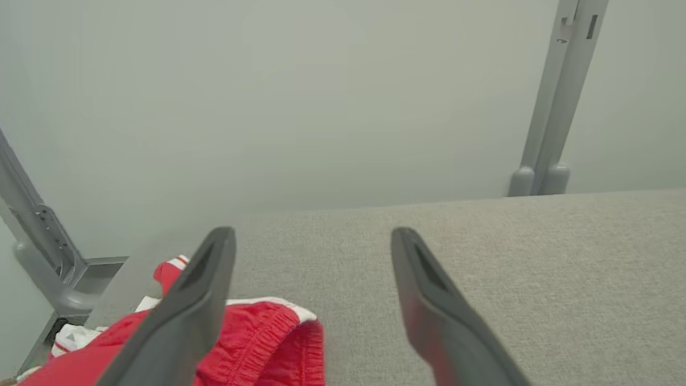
distant one of pixel (89,119), pixel (552,245) = pixel (89,119)
extra depth of pixel (43,186) over pixel (453,353) (m) = 0.663
pixel (375,203) to pixel (556,248) depth separation (m) = 0.395
pixel (564,332) depth (from camera) (m) = 0.319
direct distance pixel (453,353)–pixel (43,186) (m) = 0.918
